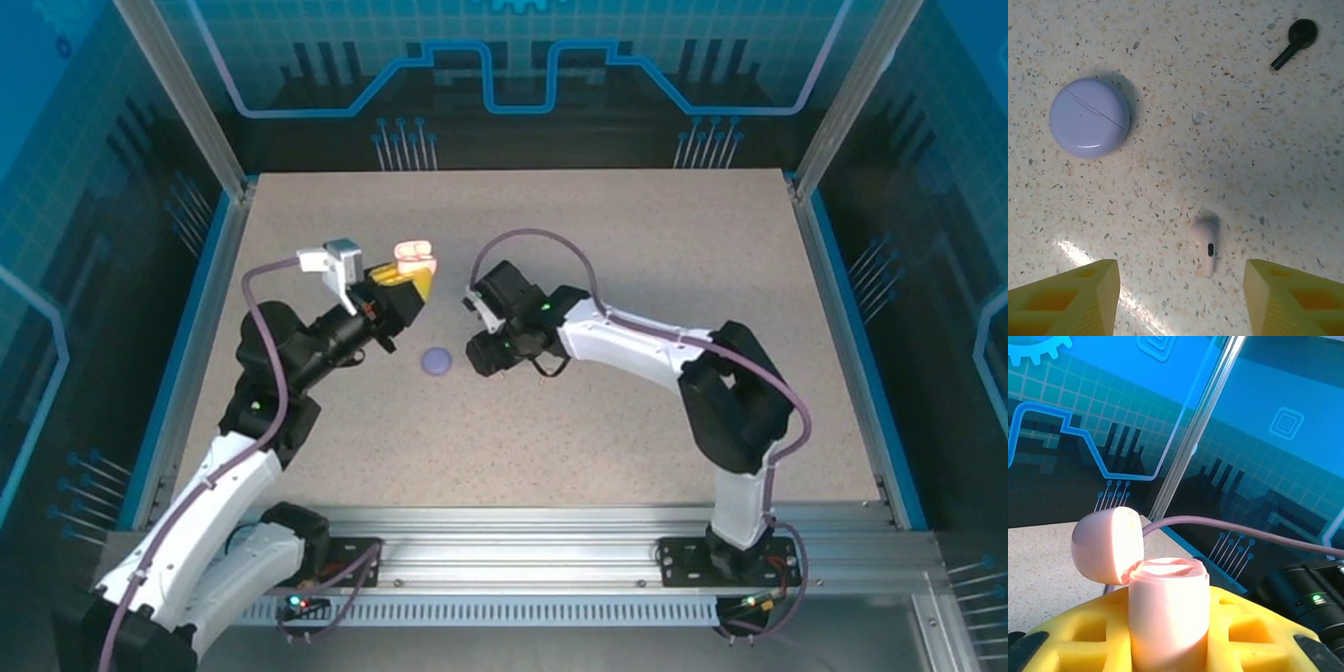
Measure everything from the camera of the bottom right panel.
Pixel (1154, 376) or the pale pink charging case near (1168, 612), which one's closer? the pale pink charging case near (1168, 612)
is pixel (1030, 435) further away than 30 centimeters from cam yep
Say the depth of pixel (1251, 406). approximately 81.5 centimeters
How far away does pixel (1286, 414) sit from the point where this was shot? approximately 76.0 centimeters
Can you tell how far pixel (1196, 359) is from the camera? approximately 77.7 centimeters
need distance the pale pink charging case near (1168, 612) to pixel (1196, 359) approximately 84.3 centimeters
